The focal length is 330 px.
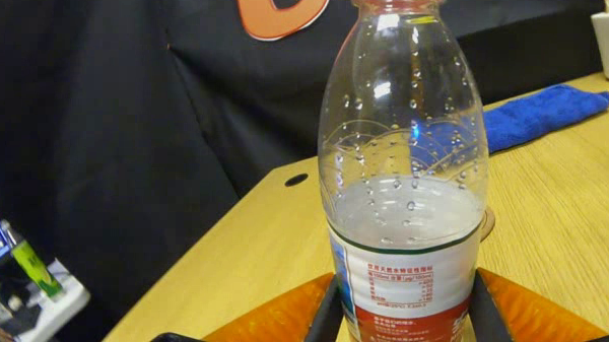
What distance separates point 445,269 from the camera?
9.7 centimetres

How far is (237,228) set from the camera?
1.701 ft

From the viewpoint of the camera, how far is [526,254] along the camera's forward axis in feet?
0.621

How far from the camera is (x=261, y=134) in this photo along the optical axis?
841 millimetres

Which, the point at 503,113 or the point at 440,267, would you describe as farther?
the point at 503,113

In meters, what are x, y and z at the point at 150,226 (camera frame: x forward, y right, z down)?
(0.780, -0.417, 0.166)

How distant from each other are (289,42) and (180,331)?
0.652 meters

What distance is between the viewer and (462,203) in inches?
3.60

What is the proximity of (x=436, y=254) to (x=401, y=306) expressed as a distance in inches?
1.12

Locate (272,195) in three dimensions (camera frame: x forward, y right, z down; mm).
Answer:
(606, -61, 51)

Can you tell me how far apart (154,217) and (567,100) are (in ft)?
3.052

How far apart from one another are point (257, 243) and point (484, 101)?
1.653 ft

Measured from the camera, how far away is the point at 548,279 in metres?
0.155

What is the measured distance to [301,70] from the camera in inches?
27.17

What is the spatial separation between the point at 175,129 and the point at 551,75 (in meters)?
0.917

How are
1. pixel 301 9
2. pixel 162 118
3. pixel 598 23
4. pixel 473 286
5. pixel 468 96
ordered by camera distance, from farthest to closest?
pixel 162 118, pixel 301 9, pixel 598 23, pixel 473 286, pixel 468 96

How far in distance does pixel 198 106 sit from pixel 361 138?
861 millimetres

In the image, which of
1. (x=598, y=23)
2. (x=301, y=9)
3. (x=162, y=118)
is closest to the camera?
(x=598, y=23)

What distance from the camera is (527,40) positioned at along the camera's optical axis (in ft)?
1.468

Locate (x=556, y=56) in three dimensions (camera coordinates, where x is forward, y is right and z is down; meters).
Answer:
(0.440, 0.464, -0.251)

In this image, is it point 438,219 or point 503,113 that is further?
point 503,113

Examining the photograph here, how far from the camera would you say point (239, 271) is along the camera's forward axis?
1.226 feet

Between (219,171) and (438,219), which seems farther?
(219,171)
